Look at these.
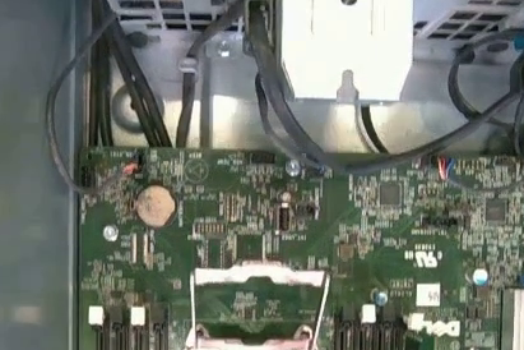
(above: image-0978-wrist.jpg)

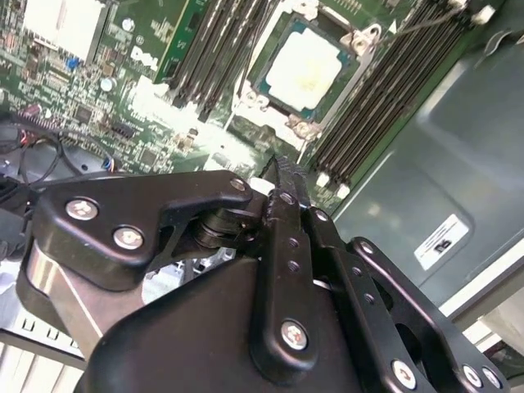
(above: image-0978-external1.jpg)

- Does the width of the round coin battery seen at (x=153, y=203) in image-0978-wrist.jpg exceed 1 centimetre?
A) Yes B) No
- A) Yes
